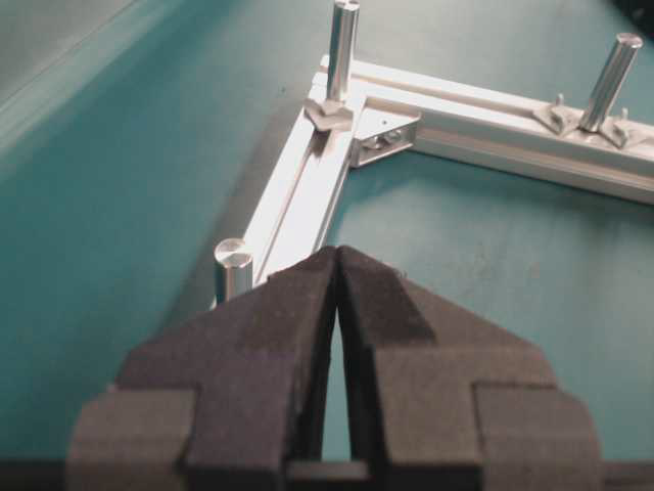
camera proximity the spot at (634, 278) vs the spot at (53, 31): spot at (634, 278)
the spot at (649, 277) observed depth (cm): 31.9
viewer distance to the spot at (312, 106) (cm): 34.8
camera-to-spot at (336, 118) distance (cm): 34.2
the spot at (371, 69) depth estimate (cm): 38.6
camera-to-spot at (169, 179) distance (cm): 34.2
